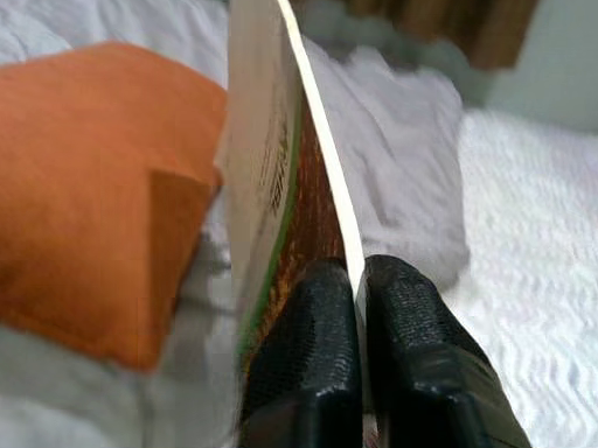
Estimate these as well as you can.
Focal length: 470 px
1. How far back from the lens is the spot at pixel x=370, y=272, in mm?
It's 86 mm away.
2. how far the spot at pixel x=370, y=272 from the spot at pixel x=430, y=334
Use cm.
2.2 cm
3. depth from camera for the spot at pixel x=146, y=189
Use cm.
That's 32.5 cm.
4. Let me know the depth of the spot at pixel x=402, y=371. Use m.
Close to 0.063 m.
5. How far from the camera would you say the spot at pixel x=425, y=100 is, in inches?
It's about 36.3 in away.
